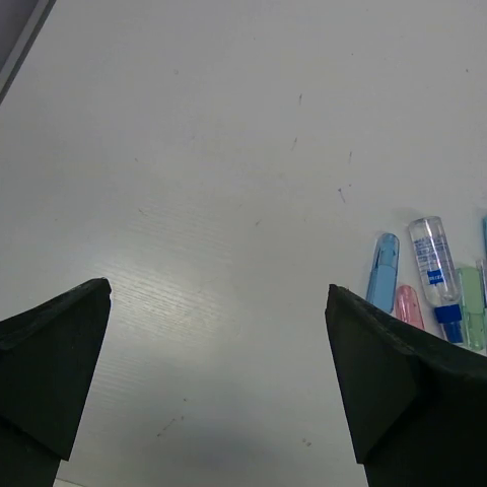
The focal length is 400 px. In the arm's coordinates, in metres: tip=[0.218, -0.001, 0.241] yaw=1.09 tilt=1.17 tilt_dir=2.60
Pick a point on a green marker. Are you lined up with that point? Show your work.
Green marker: pixel (471, 303)
Spot straight below the gripper: (190, 333)
Error right in the image: about 0.281 m
Error up in the image: about 0.032 m
Image right, in the arm's axes = (cos(yaw), sin(yaw)) = (cos(1.09), sin(1.09)) = (0.462, 0.887)
Image up, in the arm's axes = (-sin(yaw), cos(yaw)) = (-0.887, 0.462)
Move = error right * image right + error up * image up = 0.281 * (0.462, 0.887) + 0.032 * (-0.887, 0.462) = (0.101, 0.264) m
Goal = tip + move = (0.218, -0.001) + (0.101, 0.264) = (0.319, 0.263) m
Distance to move = sqrt(0.101^2 + 0.264^2) = 0.283 m
Lined up (within 0.02 m)? 0.283 >= 0.02, so no
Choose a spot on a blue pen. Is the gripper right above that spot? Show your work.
Blue pen: pixel (380, 293)
Spot straight below the gripper: (190, 333)
Error right in the image: about 0.184 m
Error up in the image: about 0.040 m
Image right, in the arm's axes = (cos(yaw), sin(yaw)) = (cos(1.09), sin(1.09)) = (0.462, 0.887)
Image up, in the arm's axes = (-sin(yaw), cos(yaw)) = (-0.887, 0.462)
Move = error right * image right + error up * image up = 0.184 * (0.462, 0.887) + 0.040 * (-0.887, 0.462) = (0.050, 0.182) m
Goal = tip + move = (0.218, -0.001) + (0.050, 0.182) = (0.268, 0.181) m
Distance to move = sqrt(0.050^2 + 0.182^2) = 0.189 m
Lined up (within 0.02 m)? 0.189 >= 0.02, so no
